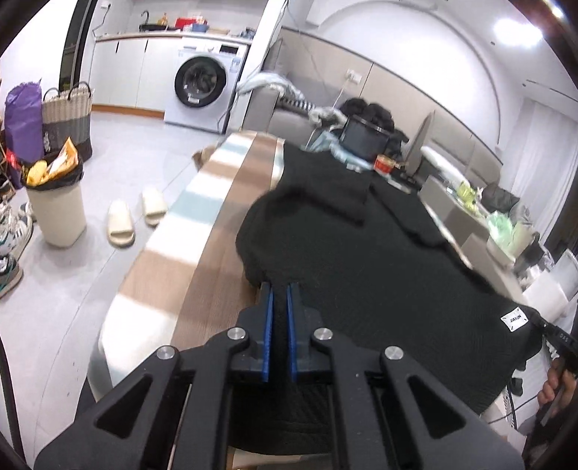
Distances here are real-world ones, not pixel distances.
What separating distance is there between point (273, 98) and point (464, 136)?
2.957 m

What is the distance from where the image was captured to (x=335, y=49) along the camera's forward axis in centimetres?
203.0

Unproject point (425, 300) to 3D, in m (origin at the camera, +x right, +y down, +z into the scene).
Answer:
(0.190, 0.090, 0.271)

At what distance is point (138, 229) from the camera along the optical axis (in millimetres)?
911

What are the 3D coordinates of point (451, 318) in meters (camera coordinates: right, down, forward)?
(0.234, 0.119, 0.253)

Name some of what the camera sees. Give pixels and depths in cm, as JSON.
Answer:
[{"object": "black knit sweater", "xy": [380, 264], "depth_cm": 30.4}]

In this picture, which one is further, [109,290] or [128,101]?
[128,101]

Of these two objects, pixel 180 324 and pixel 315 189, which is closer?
pixel 180 324

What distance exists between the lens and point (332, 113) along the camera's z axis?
74.89 inches

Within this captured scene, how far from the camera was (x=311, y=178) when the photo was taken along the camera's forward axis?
0.432 metres

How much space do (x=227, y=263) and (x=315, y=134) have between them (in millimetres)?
2051

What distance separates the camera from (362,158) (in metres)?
1.371

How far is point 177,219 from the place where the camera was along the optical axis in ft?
0.897

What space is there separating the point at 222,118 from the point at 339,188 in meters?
2.194

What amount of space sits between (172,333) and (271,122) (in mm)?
2134

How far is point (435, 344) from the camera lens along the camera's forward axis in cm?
20.8

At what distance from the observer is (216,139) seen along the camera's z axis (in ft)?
6.890

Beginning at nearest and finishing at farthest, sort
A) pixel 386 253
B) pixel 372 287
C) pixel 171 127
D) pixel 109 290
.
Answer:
pixel 372 287 < pixel 386 253 < pixel 109 290 < pixel 171 127
